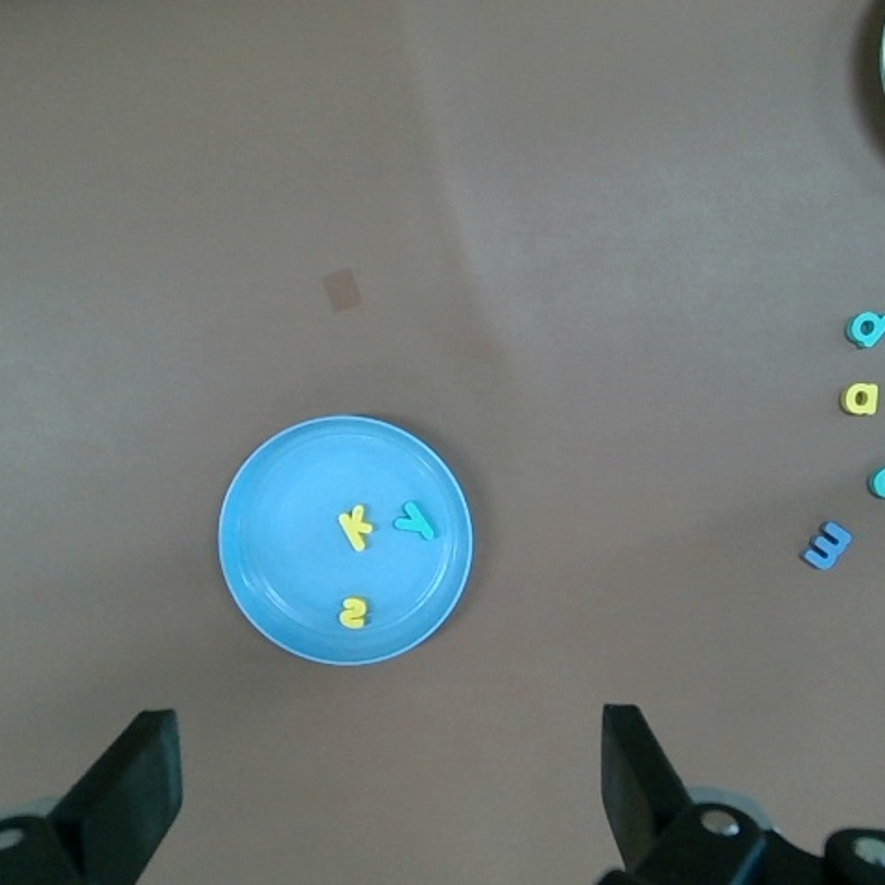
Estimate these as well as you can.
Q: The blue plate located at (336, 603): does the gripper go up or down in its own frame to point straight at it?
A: down
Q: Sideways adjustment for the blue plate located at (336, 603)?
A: left 7.4 centimetres
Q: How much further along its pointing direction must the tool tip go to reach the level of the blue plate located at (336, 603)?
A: 40.9 centimetres
